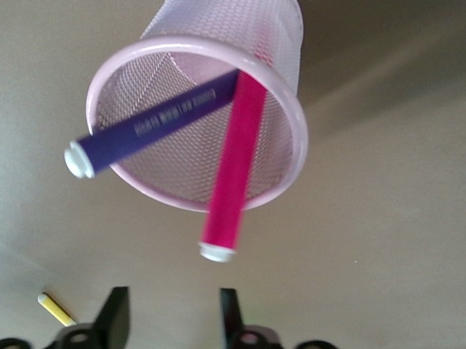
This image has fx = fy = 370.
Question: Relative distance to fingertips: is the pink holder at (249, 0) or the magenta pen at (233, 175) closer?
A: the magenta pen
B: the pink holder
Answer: A

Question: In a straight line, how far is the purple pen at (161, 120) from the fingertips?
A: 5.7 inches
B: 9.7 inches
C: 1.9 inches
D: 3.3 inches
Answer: D

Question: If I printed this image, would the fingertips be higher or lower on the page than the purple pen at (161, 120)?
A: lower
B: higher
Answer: A

